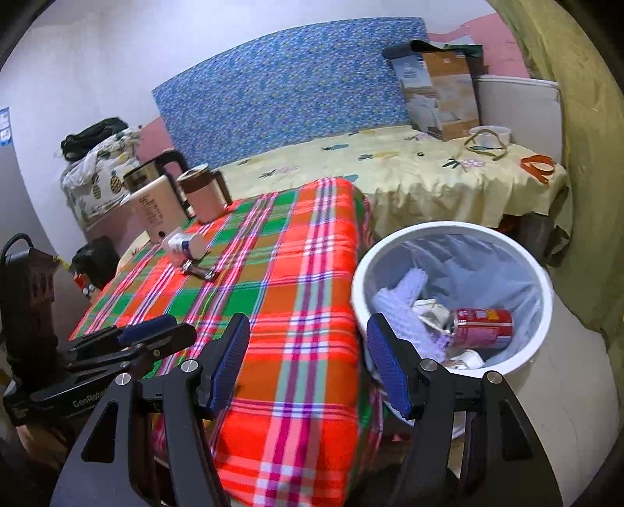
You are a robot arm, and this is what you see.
Operator: closer one? the spot at (250,208) / the spot at (176,329)
Reply in plain English.
Robot: Looking at the spot at (250,208) and the spot at (176,329), what sits nearer the lens is the spot at (176,329).
Operator: Along the viewing direction, how far away is the spot at (212,259)? (in centimetres) Reply in plain English.
Robot: Looking through the camera, the spot at (212,259) is about 39.8 cm away.
Operator: Check: the spot at (332,160) nearer than 57 cm to camera? Reply YES or NO.
Robot: NO
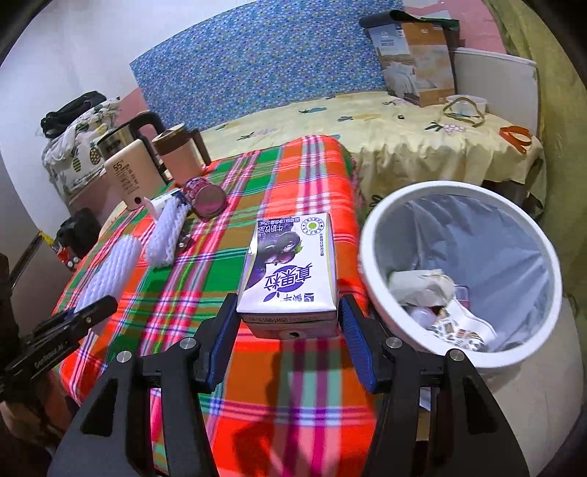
Operator: closer one? the spot at (276,156) / the spot at (391,199)
Reply in plain English.
Robot: Looking at the spot at (276,156) and the spot at (391,199), what sits nearer the lens is the spot at (391,199).
Operator: Along the viewing direction, how far away is the spot at (313,356)? (in centimetres) Reply in plain English.
Robot: Looking through the camera, the spot at (313,356) is about 14.5 cm away.
Operator: Check: the spot at (243,97) nearer than 70 cm to camera? Reply YES or NO.
Robot: NO
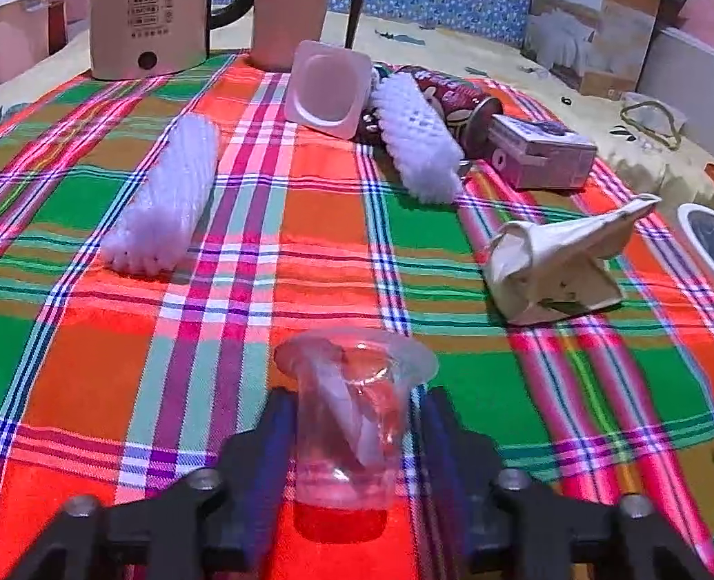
Operator: closer one? the spot at (106,129) / the spot at (682,32)
Reply in plain English.
Robot: Looking at the spot at (106,129) and the spot at (682,32), what sits nearer the lens is the spot at (106,129).
Operator: Along the viewing direction, how far away is the spot at (517,439)? (in centimetres) Reply in plain English.
Robot: Looking through the camera, the spot at (517,439) is about 12.8 cm away.
Operator: Check: the spot at (38,372) nearer than 30 cm to camera? Reply YES or NO.
Robot: YES
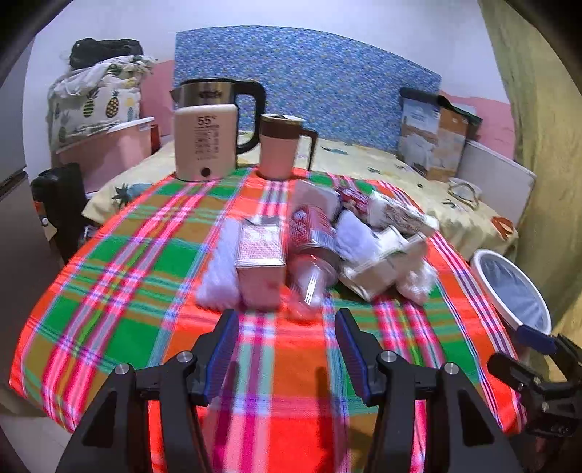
Operator: closer one? the spot at (318,110) / the spot at (107,230)
Reply in plain English.
Robot: Looking at the spot at (318,110) and the spot at (107,230), what sits nearer the lens is the spot at (107,230).
Operator: Along the viewing direction, how far away is the spot at (133,141)? (in centimetres) Reply in plain English.
Robot: Looking through the camera, the spot at (133,141) is about 76.6 cm away.
Operator: Check: the spot at (319,250) nearer than 50 cm to camera? Reply YES or NO.
Robot: YES
